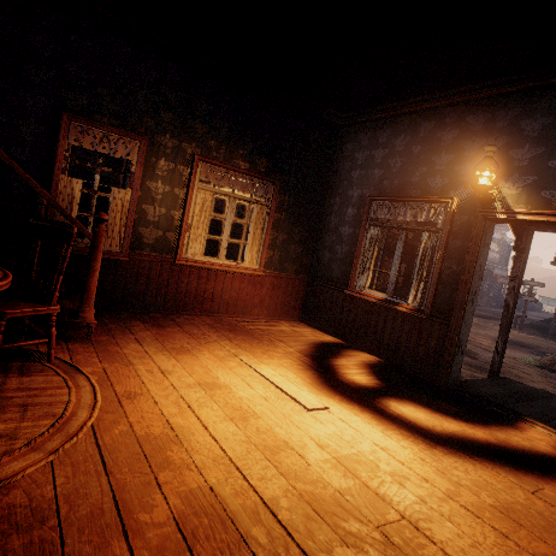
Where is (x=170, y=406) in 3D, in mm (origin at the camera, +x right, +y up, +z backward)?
(-842, -1001, -3049)

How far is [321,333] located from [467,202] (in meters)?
3.02

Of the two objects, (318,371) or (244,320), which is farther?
(244,320)

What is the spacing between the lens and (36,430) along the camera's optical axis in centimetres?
236

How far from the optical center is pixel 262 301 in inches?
271

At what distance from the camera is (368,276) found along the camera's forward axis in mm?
6155

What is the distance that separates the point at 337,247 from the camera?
6884 mm

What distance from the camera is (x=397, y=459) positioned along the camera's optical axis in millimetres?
2930

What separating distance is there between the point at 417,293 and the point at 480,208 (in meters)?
1.38

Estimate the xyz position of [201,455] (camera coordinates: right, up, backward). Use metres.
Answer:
(-0.48, -1.13, -2.48)

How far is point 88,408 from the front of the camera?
8.95 ft

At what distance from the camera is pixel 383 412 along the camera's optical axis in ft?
12.4

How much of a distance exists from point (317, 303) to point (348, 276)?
2.87 feet

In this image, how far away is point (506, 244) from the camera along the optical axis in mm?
50642

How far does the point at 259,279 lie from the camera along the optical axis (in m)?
6.76

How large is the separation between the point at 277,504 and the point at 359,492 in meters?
0.57

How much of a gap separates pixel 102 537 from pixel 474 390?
15.8 ft

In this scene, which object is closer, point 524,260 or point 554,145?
point 554,145

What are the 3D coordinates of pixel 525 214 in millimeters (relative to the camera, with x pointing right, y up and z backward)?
(2796, 716, -4308)

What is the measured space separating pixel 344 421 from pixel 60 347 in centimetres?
280

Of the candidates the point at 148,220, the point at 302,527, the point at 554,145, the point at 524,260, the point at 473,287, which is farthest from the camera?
the point at 524,260

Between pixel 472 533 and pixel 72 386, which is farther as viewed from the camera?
pixel 72 386

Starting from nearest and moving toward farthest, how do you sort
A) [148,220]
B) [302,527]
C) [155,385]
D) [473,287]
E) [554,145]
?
[302,527] → [155,385] → [554,145] → [473,287] → [148,220]
